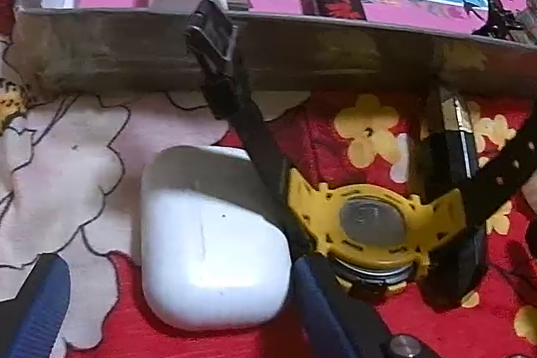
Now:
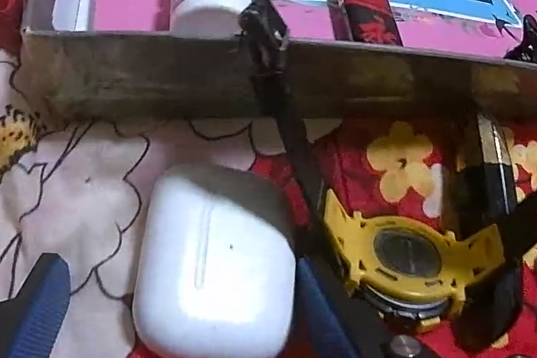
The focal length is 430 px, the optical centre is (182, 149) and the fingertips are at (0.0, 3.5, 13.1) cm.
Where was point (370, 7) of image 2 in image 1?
out of view
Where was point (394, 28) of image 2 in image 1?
[360, 8]
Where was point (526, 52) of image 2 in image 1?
[491, 30]
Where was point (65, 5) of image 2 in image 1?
out of view
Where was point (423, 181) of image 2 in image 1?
[390, 149]
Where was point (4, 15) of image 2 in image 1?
out of view
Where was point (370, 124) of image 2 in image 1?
[338, 96]
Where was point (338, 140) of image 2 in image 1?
[307, 111]
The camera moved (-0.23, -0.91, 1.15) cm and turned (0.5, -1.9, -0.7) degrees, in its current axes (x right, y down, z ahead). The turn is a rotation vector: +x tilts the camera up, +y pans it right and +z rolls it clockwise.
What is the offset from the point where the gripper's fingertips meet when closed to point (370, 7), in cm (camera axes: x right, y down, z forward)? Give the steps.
Match in image 1: out of view, so can't triangulate
Depth by eye ≈ 14.9 cm
Right of the camera ≈ 7.3 cm
Down from the camera ≈ -5.5 cm
Offset = (right, down, depth) - fingertips = (7.3, -5.5, 14.9) - (0.0, 3.5, 13.1) = (7.3, -9.0, 1.8) cm
Between the fingers? no
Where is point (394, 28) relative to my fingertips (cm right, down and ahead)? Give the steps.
Match in image 1: (360, 8)
Lens distortion: too large to triangulate
Depth by eye ≈ 14.6 cm
Right of the camera ≈ 8.1 cm
Down from the camera ≈ -4.6 cm
Offset = (right, down, depth) - fingertips = (8.1, -4.6, 14.6) - (0.0, 3.5, 13.1) = (8.1, -8.1, 1.5) cm
Between the fingers? no
